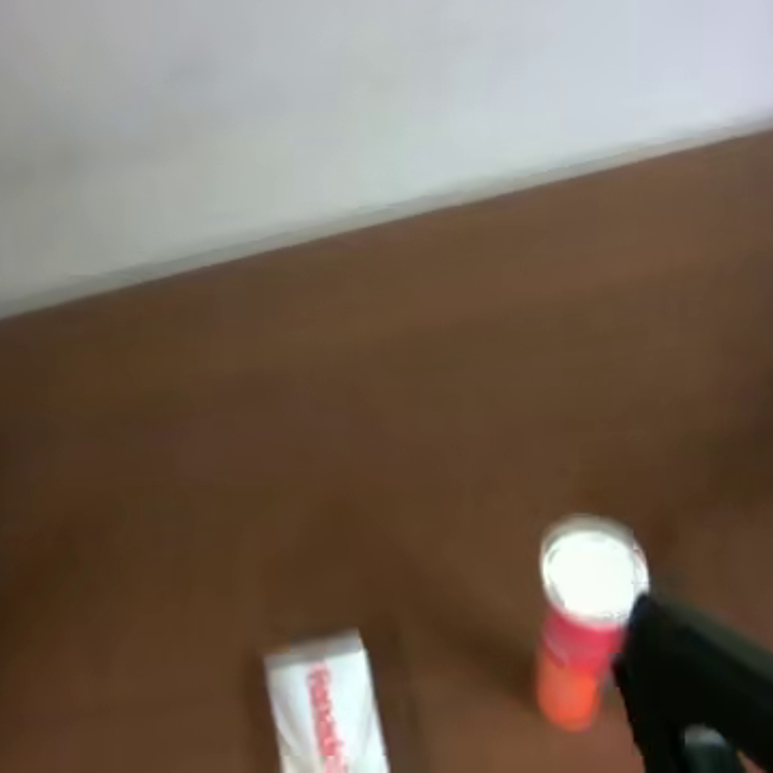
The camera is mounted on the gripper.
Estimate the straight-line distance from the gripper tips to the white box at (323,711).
Around 10 inches to the white box at (323,711).
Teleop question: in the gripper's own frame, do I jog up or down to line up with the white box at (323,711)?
You'd move down.
